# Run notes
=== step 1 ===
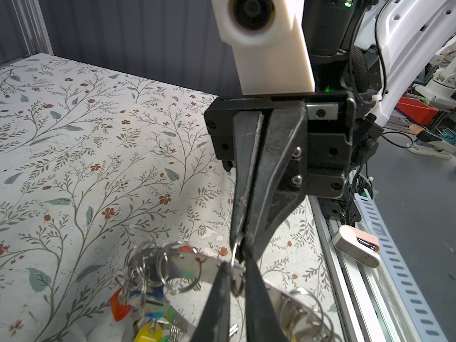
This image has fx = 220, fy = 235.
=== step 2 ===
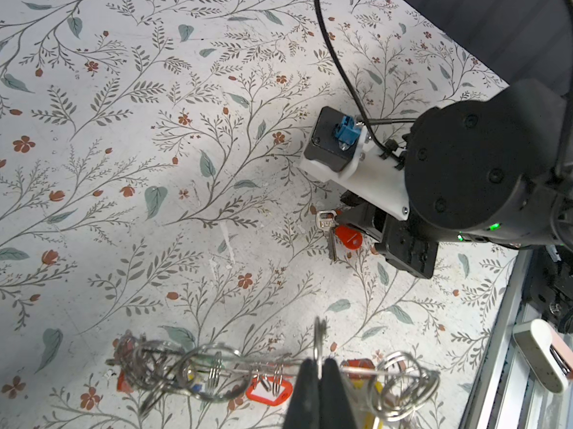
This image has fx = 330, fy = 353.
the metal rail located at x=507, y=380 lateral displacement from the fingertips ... right 20 cm
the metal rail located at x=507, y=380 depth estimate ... 34 cm
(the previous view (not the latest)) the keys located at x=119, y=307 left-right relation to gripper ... left
